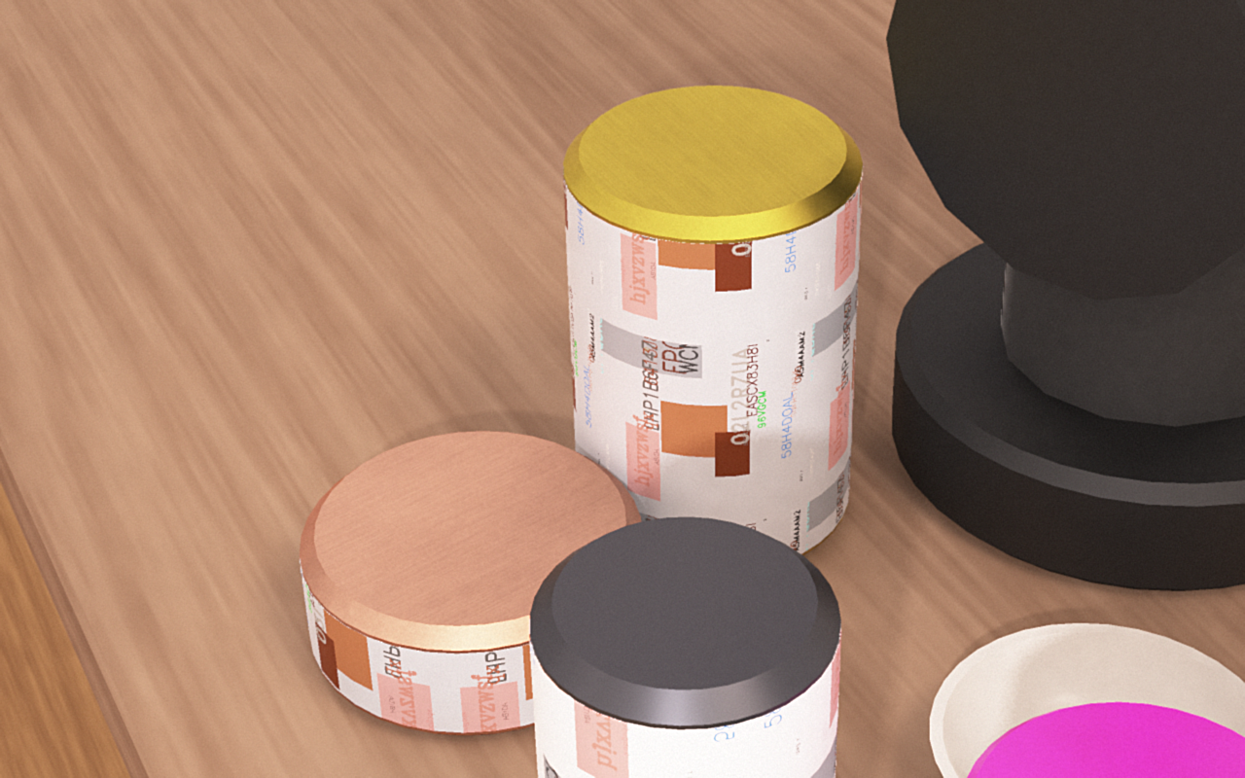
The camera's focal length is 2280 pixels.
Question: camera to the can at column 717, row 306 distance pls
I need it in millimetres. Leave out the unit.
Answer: 545

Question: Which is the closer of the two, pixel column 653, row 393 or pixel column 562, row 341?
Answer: pixel column 653, row 393

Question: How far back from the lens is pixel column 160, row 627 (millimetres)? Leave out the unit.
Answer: 587

